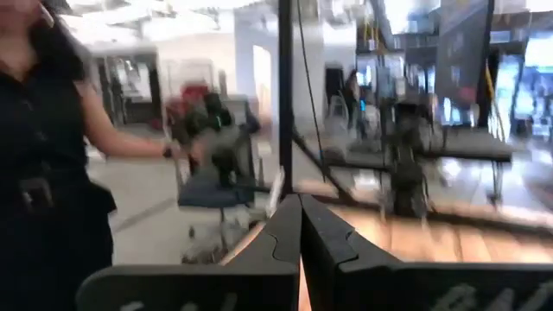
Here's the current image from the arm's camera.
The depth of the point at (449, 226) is 0.75 meters.
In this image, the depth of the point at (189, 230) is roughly 2.36 meters.
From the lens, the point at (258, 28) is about 5.10 meters away.
